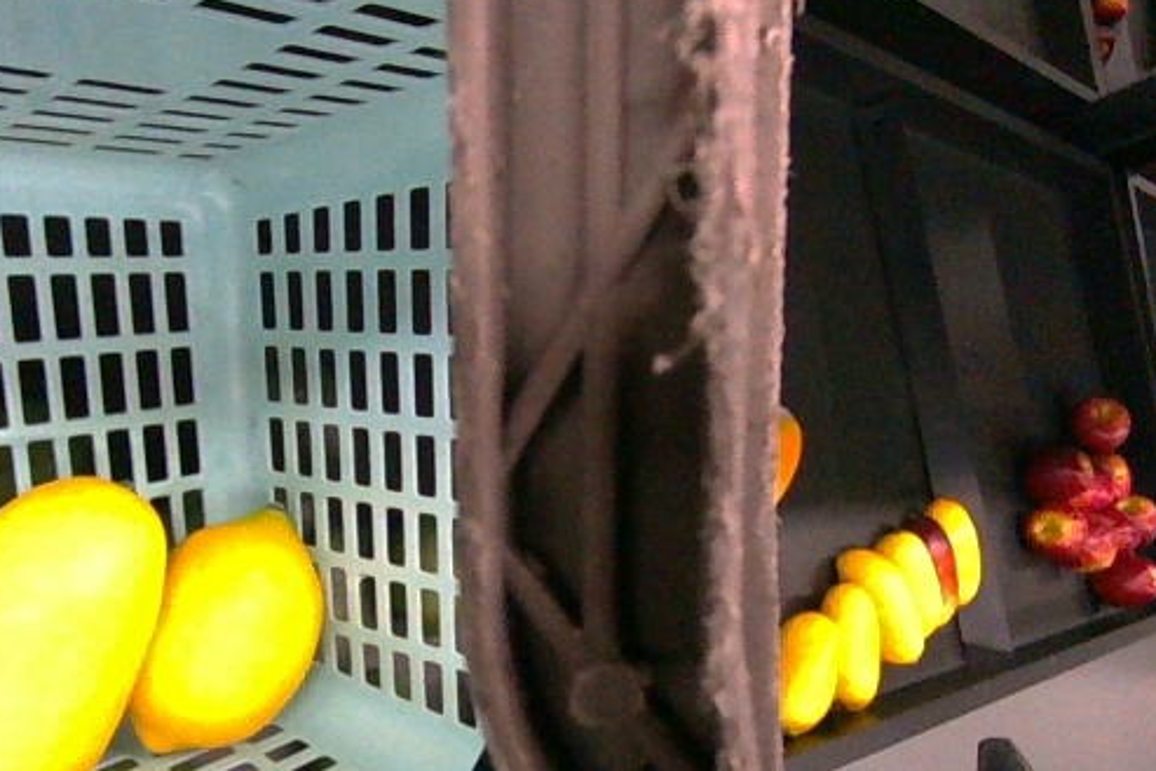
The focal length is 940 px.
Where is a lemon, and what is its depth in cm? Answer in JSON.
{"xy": [230, 626], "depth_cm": 31.1}
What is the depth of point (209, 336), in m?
0.34
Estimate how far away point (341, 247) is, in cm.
30.7
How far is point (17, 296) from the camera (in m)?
0.30
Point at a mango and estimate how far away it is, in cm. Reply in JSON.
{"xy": [19, 662], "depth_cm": 26.1}
